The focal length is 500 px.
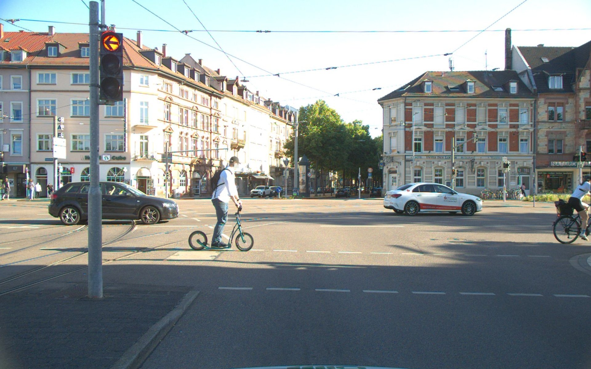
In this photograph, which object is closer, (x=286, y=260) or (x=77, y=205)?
(x=286, y=260)

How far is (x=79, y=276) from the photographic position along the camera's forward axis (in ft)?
24.8

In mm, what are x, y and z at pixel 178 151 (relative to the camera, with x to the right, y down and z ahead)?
(-14254, -3341, 57862)

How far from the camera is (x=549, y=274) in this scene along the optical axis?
8.63 m

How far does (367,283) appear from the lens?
749 cm

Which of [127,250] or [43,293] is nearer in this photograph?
[43,293]

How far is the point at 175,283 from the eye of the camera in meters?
7.03

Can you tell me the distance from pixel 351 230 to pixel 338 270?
22.0 feet

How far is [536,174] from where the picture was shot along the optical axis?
191 ft

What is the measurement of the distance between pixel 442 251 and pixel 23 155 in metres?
57.7

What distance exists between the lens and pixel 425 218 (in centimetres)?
2055

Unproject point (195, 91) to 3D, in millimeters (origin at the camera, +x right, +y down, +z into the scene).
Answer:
(-14502, -11822, 68572)

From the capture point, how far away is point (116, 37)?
609 centimetres

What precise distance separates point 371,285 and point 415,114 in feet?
174

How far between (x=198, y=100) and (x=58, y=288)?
6526 centimetres

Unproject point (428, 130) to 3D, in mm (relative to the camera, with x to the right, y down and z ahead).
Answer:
(14872, -5637, 57940)

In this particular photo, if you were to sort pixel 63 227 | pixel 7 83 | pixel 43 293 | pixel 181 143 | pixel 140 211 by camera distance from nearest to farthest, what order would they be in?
pixel 43 293
pixel 63 227
pixel 140 211
pixel 7 83
pixel 181 143

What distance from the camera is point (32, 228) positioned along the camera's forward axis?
15356 millimetres

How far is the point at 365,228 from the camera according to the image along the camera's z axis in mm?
16289

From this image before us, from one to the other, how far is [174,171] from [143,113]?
850cm

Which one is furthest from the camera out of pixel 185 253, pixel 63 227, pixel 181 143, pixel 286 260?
pixel 181 143

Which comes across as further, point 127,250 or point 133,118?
point 133,118

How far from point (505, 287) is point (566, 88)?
195 feet
